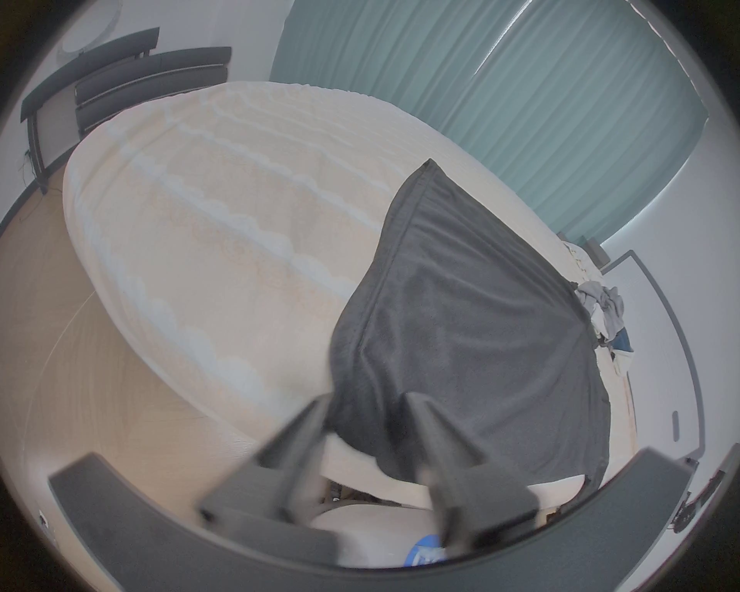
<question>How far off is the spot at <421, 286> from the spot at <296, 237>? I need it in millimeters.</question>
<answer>100 millimeters</answer>
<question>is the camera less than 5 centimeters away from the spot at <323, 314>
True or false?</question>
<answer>false</answer>
